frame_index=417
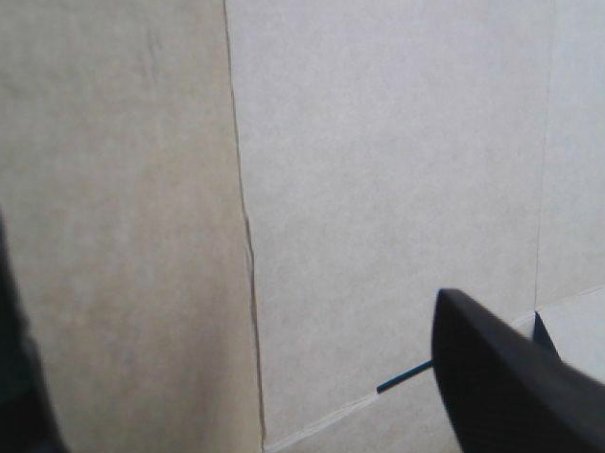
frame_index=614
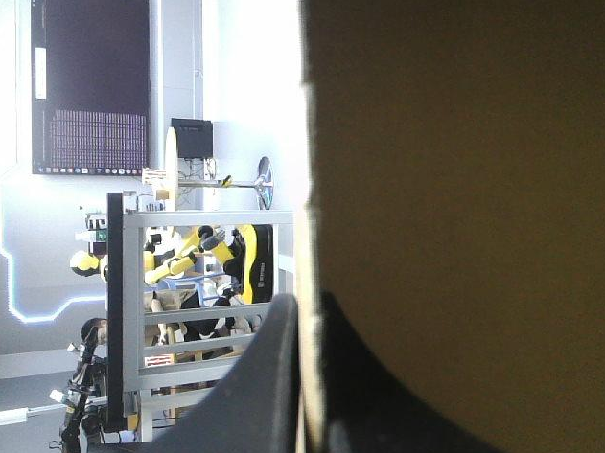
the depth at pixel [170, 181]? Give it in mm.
Depth: 3547 millimeters.
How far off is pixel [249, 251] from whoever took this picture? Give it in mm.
Roughly 3398 millimeters from the viewpoint.
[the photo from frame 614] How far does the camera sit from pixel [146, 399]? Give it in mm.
Depth: 1893 millimeters.
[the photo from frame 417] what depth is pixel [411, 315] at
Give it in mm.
Maybe 224 millimeters.
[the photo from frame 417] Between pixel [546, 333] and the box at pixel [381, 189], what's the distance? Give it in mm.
It's about 171 millimeters.
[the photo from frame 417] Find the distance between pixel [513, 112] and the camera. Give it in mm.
The depth is 236 millimeters.
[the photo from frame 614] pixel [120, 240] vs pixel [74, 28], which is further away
My answer is pixel [74, 28].
